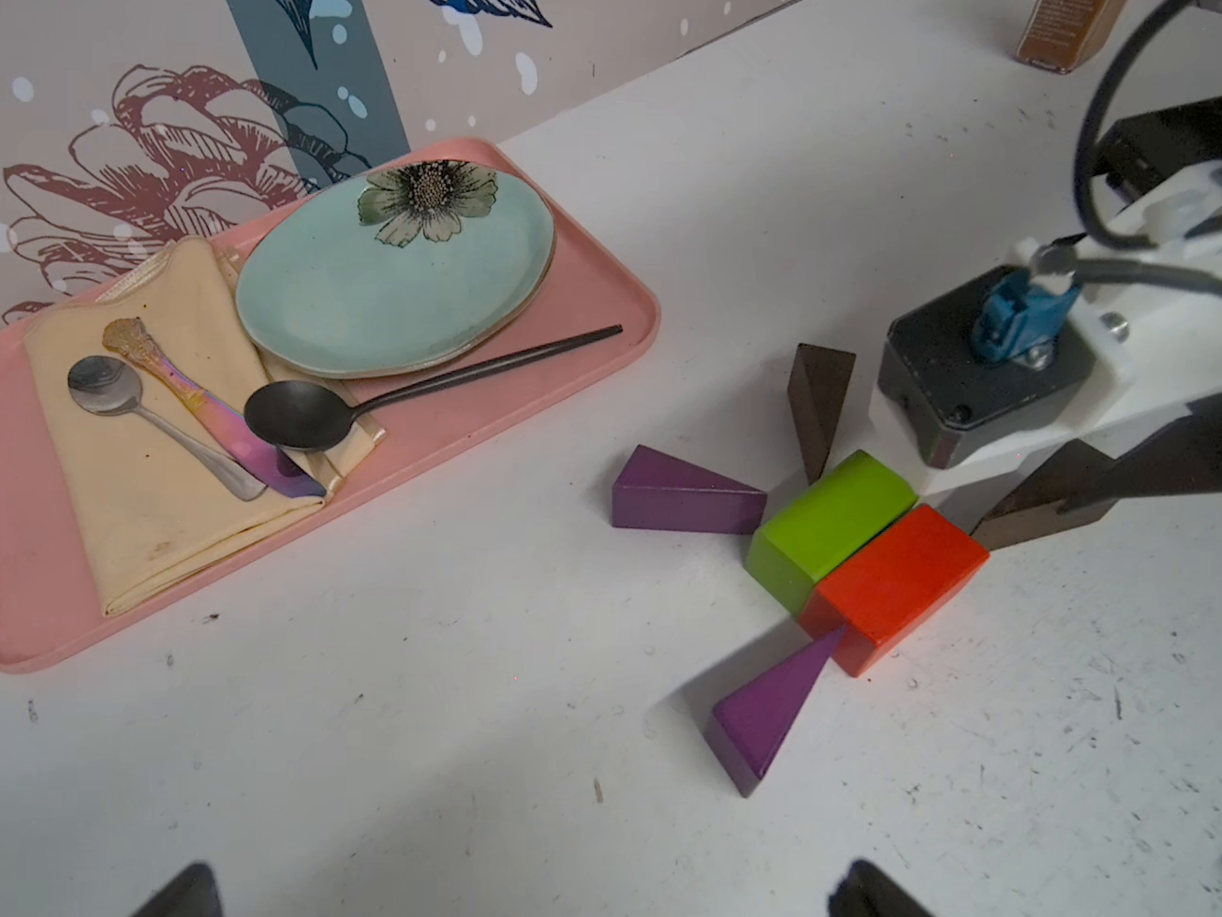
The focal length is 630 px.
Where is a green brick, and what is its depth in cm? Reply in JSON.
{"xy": [860, 498], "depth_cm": 25.2}
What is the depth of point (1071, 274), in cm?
13.6
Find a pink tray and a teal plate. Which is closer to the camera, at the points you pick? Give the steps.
Pink tray: pixel (36, 619), depth: about 30.5 cm
Teal plate: pixel (410, 259), depth: about 41.0 cm
Comparison: 30.5 < 41.0
Closer: pink tray
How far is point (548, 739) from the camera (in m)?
0.25
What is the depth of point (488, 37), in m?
0.48
